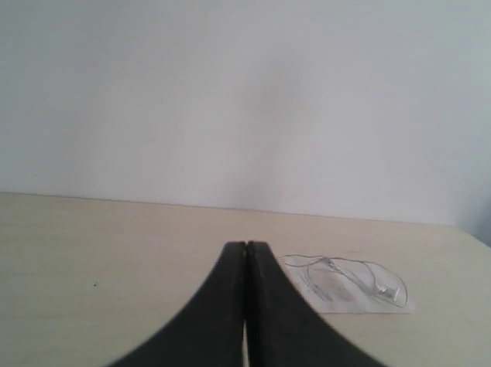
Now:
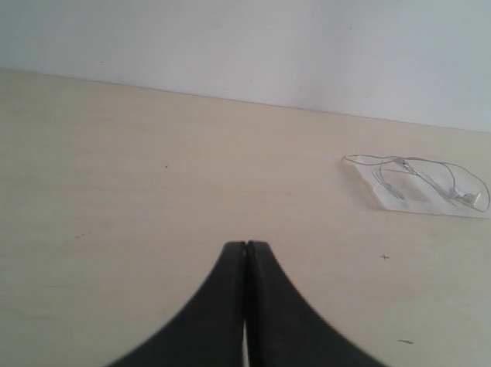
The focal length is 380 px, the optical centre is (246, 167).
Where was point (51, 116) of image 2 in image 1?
out of view
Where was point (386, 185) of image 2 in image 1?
[314, 286]
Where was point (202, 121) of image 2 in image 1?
[136, 231]
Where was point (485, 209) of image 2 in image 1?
[404, 304]
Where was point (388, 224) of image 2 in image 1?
hidden
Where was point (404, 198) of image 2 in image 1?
[331, 298]
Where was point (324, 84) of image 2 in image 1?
[255, 188]
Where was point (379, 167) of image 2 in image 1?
[306, 268]
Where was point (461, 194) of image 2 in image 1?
[383, 289]
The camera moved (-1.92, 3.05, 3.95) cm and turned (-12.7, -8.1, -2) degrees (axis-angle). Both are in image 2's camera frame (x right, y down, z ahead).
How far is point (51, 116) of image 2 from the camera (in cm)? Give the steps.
Match in image 1: out of view, so can't triangulate
Estimated depth ≈ 50.5 cm
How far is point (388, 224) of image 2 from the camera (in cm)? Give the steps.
Match in image 1: hidden, so can't triangulate
Estimated depth ≈ 48.4 cm
